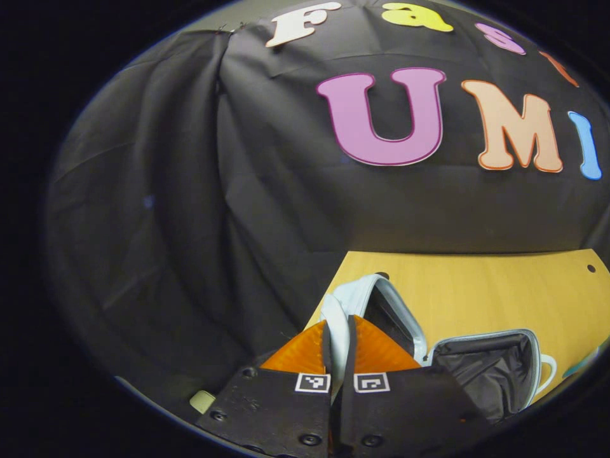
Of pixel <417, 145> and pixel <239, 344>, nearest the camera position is pixel <417, 145>.
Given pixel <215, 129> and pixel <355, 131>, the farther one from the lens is pixel <215, 129>.
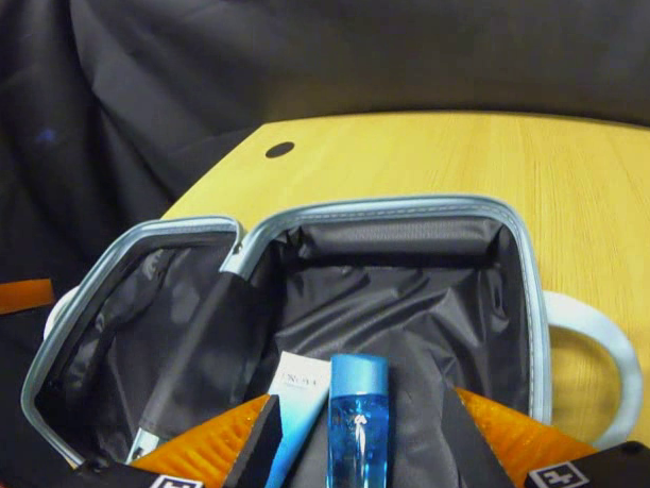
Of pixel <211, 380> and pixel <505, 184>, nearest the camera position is pixel <211, 380>.
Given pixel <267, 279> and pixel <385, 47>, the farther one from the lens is pixel <385, 47>.
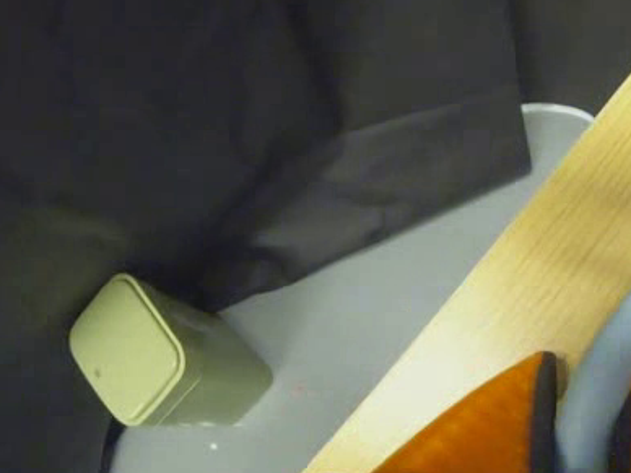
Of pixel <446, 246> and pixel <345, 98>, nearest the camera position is pixel <345, 98>.
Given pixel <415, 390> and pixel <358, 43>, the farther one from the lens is pixel <358, 43>.
